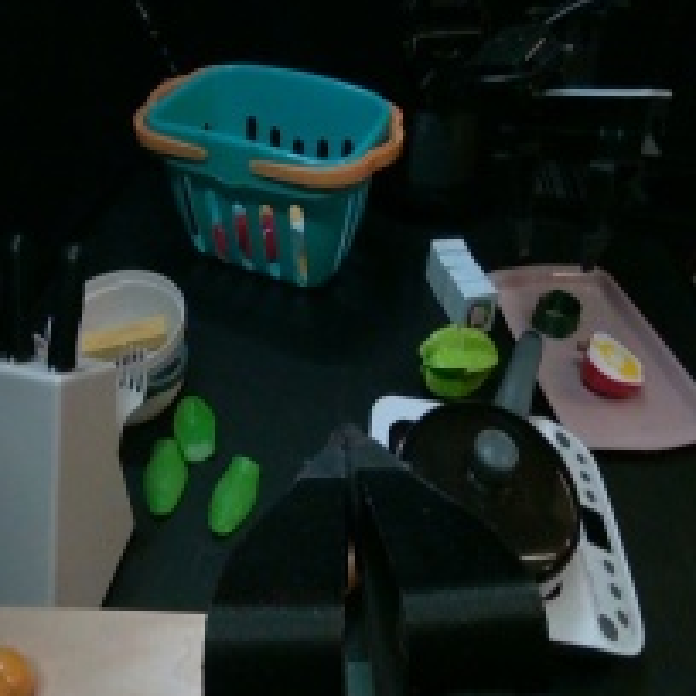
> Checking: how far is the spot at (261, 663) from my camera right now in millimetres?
69 millimetres
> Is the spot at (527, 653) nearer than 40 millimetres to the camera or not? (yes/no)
No
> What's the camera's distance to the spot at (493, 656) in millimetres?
70 millimetres
